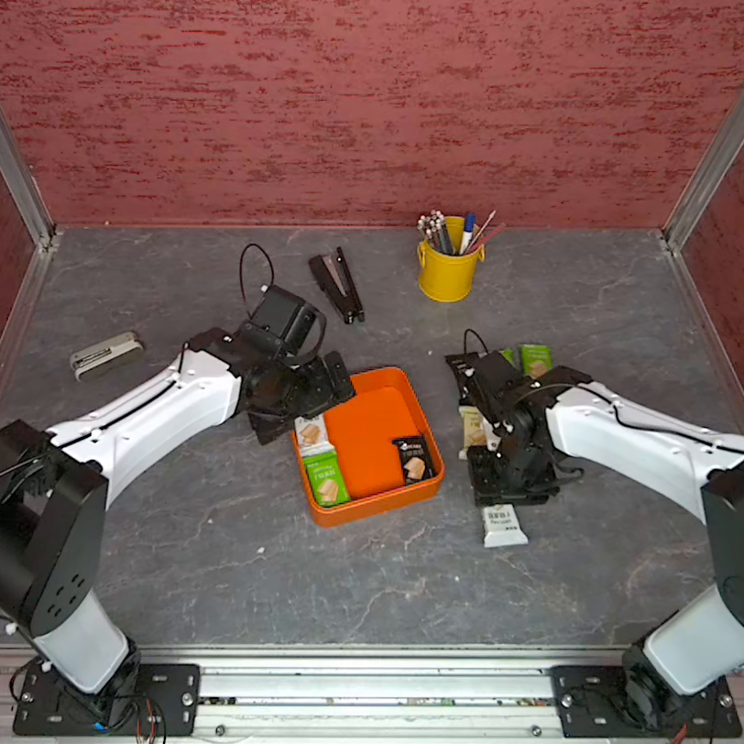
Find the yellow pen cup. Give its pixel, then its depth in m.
(446, 278), 1.113 m
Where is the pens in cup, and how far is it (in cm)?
(462, 233), 109.7 cm
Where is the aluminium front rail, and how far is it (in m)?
(246, 700), 0.767 m
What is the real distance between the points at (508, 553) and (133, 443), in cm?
57.3
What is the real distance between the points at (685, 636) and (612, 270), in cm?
70.9
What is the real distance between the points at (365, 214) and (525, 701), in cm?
80.2
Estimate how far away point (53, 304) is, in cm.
112.7
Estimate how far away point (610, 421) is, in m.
0.59
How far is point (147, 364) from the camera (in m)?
1.06
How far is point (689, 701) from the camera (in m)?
0.64
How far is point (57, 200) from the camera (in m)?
1.22
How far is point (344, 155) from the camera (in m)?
1.14
